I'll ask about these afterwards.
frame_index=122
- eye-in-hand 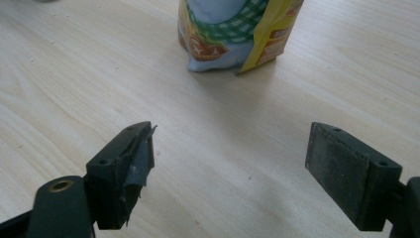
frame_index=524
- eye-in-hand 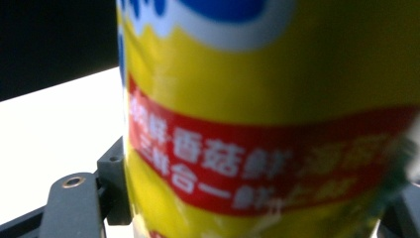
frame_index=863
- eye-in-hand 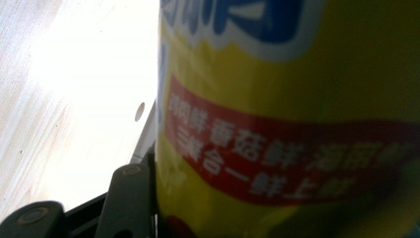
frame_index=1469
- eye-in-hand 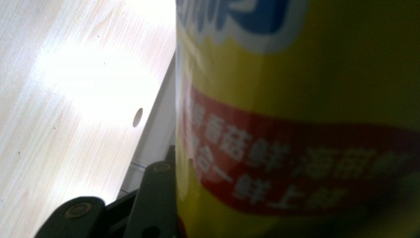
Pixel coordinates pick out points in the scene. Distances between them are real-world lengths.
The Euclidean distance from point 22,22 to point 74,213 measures 18.2 centimeters.
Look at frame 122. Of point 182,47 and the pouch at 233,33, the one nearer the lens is the pouch at 233,33.
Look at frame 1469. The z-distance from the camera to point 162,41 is 51.4 centimeters.
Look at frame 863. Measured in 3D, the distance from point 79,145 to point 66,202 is 9.6 centimeters.
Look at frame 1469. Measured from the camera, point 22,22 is 17.1 centimeters away.
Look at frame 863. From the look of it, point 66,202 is 32.2 centimeters from the camera.
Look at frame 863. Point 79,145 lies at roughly 30.4 centimeters from the camera.
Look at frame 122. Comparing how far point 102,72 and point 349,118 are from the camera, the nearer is point 349,118.
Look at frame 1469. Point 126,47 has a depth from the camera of 35.0 centimeters.
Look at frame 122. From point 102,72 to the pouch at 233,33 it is 11.4 centimeters.
